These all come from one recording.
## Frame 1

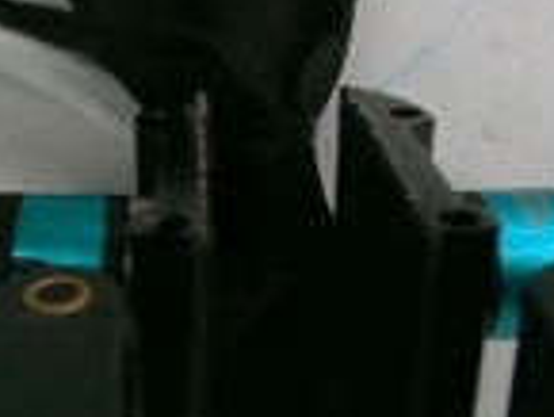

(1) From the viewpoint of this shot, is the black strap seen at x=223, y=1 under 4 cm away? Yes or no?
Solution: No
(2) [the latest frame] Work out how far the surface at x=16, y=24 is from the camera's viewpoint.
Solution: 12.0 cm
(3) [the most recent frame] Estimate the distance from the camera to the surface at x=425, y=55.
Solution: 13.0 cm
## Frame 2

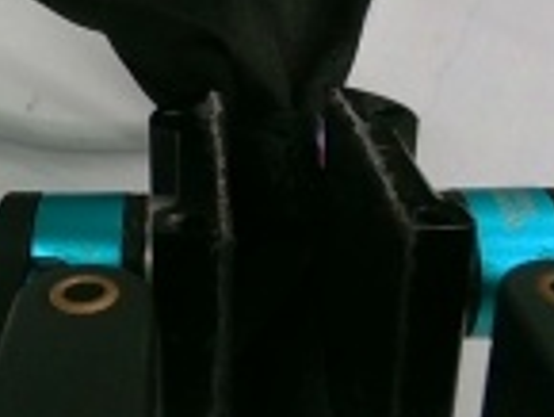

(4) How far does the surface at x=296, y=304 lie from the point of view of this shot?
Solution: 9.5 cm
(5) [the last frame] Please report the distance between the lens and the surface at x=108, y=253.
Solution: 7.9 cm
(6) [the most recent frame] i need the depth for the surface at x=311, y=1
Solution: 9.8 cm
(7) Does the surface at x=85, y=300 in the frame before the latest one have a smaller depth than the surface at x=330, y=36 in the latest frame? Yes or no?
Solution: Yes
